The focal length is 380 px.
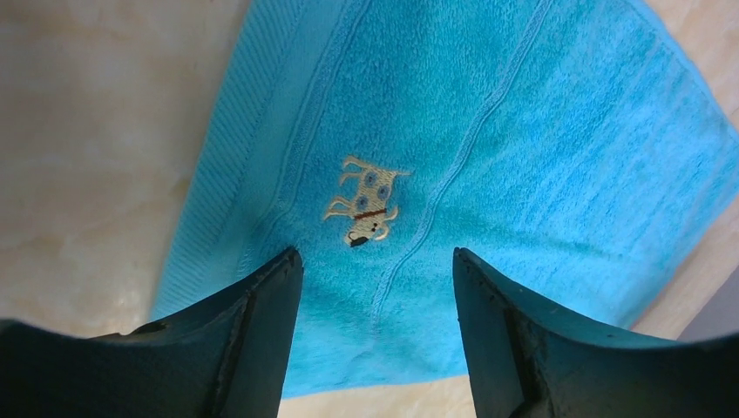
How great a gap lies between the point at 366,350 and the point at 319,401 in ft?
0.137

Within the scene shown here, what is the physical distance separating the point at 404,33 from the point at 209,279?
0.368ft

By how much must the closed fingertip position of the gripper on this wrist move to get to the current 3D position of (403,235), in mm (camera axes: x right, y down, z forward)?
(13, -7, 26)

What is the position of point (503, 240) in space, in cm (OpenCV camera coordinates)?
(7.4, 1.8, 21.9)

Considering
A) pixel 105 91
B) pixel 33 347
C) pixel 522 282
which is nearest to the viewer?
pixel 33 347

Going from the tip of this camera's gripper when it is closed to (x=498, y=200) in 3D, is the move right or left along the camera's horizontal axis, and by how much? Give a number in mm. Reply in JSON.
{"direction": "right", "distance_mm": 64}

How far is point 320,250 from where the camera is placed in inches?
6.17

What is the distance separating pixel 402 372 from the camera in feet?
0.790

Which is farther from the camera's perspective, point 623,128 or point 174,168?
point 623,128

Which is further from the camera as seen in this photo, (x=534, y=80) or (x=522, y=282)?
(x=522, y=282)

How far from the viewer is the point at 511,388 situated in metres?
0.086

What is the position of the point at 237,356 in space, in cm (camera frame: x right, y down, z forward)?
(-3.0, 3.2, 8.2)

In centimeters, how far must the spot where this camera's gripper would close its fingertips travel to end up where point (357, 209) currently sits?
2.1

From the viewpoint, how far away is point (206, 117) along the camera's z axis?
0.112 metres

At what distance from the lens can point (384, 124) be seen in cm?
14.2

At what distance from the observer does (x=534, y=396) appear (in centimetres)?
7.4

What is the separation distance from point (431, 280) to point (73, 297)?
154 mm

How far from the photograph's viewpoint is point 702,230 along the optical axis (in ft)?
1.260

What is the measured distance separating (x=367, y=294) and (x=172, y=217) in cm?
9.7

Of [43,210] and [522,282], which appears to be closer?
[43,210]

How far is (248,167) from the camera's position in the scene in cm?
12.5

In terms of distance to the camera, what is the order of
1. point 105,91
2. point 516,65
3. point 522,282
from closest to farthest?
1. point 105,91
2. point 516,65
3. point 522,282

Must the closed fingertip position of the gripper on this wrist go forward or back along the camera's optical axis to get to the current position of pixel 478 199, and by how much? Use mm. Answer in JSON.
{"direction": "forward", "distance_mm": 41}

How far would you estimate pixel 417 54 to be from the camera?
0.439 feet

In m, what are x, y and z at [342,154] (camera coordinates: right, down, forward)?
(-0.012, -0.020, 0.139)

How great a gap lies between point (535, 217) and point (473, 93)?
0.102m

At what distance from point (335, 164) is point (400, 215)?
43 mm
